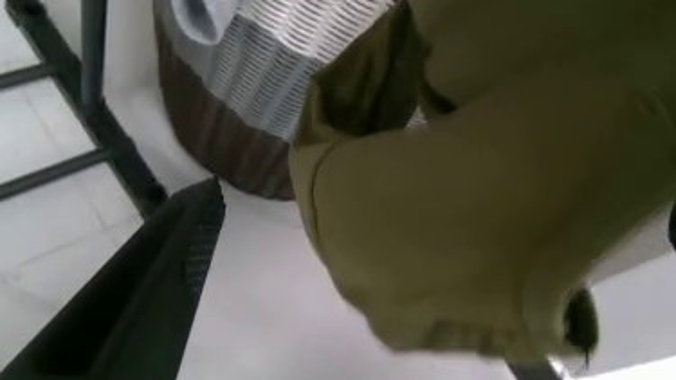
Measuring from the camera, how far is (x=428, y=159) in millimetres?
244

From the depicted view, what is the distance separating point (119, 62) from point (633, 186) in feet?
2.79

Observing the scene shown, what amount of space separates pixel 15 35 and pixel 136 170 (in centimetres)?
26.4

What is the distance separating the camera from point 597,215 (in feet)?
0.63

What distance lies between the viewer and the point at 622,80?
0.19 metres

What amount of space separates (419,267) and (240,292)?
608 millimetres

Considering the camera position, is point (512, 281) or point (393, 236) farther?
point (393, 236)

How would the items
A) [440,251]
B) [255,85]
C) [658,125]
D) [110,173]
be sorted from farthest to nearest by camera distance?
[110,173] > [255,85] > [440,251] > [658,125]

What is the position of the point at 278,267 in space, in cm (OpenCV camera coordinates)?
(-8.2, 11.3, 85.8)

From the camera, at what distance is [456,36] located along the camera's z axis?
0.822 feet

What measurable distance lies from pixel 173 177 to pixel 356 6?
0.43 metres

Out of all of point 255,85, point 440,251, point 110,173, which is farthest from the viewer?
point 110,173

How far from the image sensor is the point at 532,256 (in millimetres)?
212

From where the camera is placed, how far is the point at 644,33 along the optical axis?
18.7 centimetres

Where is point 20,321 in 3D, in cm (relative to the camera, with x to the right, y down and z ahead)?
(-36.7, 15.5, 71.5)

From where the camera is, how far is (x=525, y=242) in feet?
0.70

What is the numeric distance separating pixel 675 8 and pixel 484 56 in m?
0.08

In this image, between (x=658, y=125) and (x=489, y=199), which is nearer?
(x=658, y=125)

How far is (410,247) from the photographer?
251mm

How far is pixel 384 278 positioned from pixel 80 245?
616 millimetres

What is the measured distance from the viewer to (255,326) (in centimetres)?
81.2

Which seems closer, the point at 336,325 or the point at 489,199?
the point at 489,199

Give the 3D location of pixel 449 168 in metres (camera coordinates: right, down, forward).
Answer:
(0.046, -0.009, 0.235)
